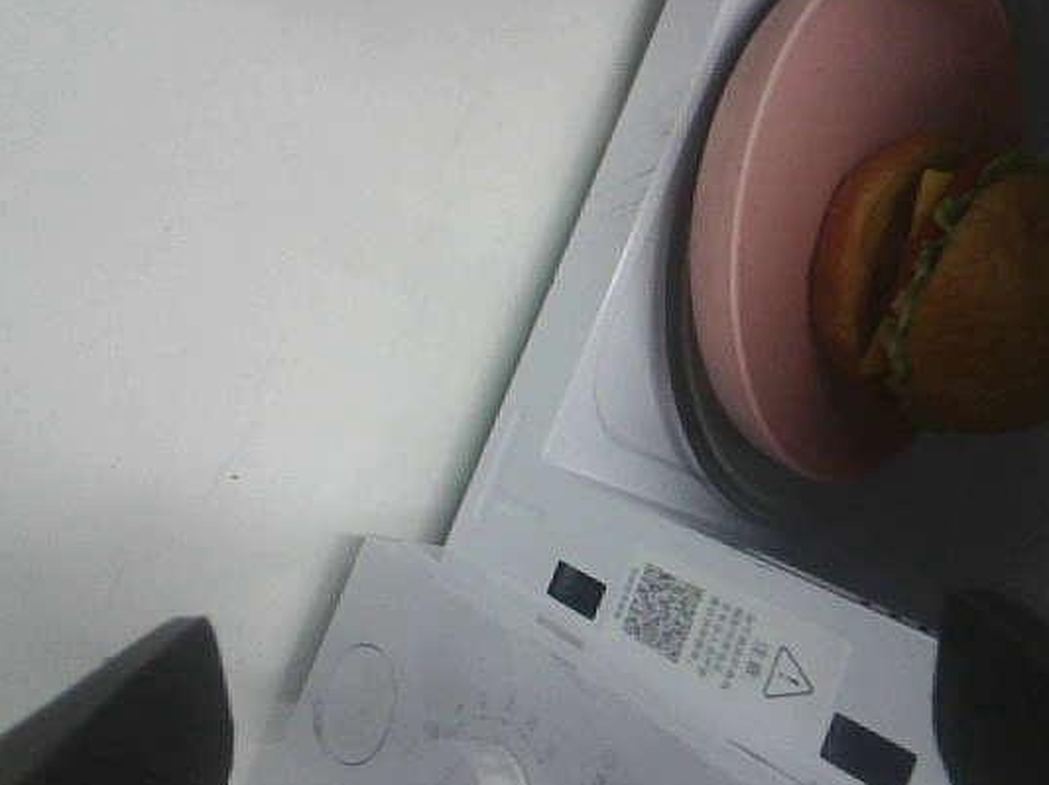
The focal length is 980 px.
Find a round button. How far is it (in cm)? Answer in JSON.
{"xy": [353, 713], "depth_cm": 30.0}
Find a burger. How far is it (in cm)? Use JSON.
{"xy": [969, 284], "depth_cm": 34.5}
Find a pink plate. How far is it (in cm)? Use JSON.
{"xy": [855, 67], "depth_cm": 38.8}
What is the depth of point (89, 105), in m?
0.254
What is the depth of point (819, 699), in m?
0.217
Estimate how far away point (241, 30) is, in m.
0.275
